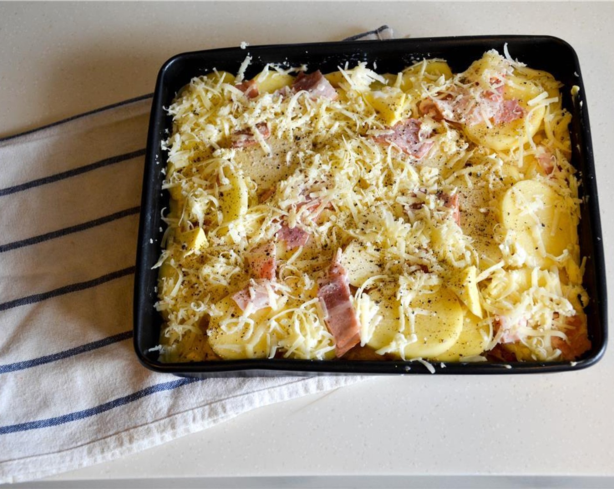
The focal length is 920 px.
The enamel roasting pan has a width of 32 centimetres.
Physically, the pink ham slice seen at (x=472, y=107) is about 8 centimetres in length.
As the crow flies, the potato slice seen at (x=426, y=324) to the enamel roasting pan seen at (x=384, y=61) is 21 centimetres.
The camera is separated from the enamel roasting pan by 69 centimetres.
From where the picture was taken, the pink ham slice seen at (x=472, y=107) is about 65 centimetres away.
